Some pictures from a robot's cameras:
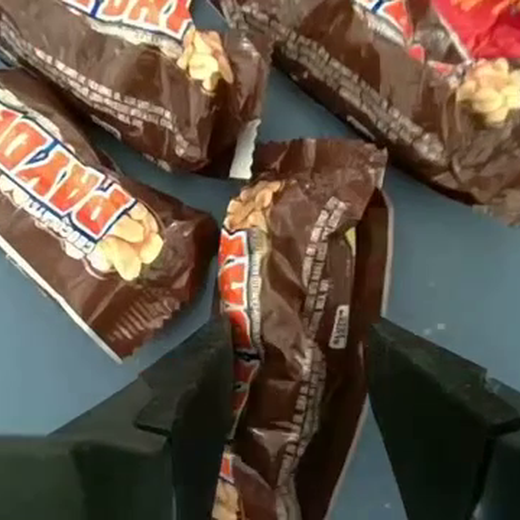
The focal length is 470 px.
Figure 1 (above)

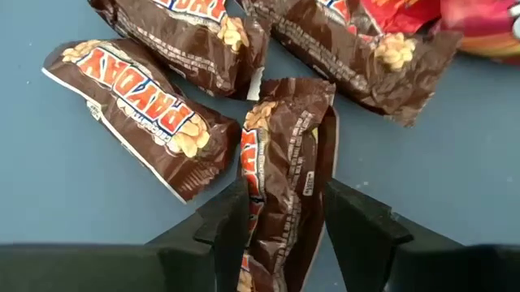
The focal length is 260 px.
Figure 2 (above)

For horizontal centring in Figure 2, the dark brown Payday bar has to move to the right.
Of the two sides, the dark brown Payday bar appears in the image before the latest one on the left.
